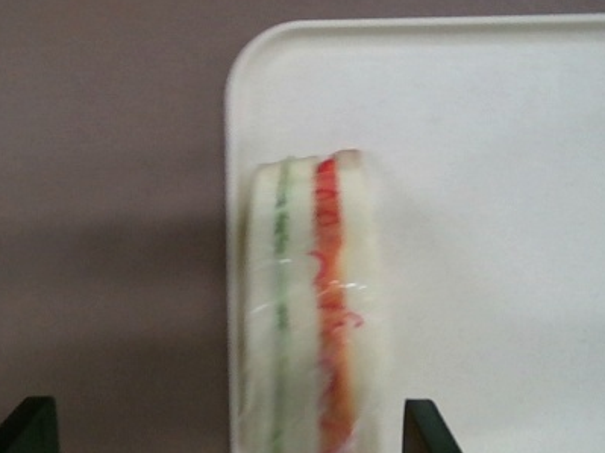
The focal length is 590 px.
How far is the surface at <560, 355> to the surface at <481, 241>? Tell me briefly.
The distance of the surface at <560, 355> from the surface at <481, 241> is about 0.065 metres.
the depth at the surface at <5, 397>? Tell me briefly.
The z-distance from the camera to the surface at <5, 397> is 0.303 metres.
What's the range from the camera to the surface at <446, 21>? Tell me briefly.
In this image, the depth of the surface at <446, 21> is roughly 0.257 metres.
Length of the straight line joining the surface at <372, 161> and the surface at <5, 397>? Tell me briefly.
The distance of the surface at <372, 161> from the surface at <5, 397> is about 0.226 metres.
